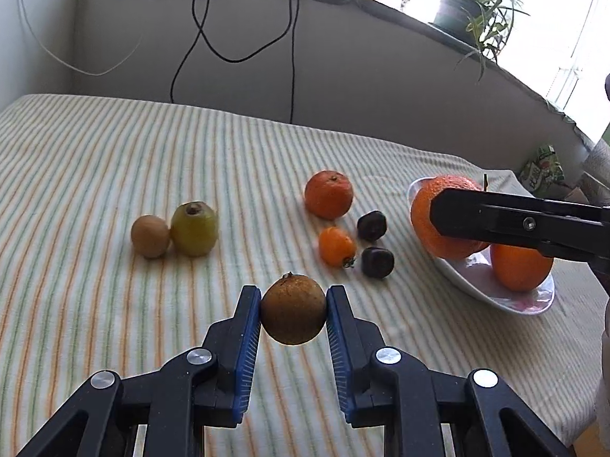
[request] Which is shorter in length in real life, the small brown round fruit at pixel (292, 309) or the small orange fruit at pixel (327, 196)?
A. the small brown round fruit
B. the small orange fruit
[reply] A. the small brown round fruit
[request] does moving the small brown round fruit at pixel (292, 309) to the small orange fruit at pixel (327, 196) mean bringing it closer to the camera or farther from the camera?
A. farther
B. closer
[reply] A. farther
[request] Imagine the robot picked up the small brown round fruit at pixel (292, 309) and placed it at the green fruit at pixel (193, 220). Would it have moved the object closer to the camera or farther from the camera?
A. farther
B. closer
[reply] A. farther
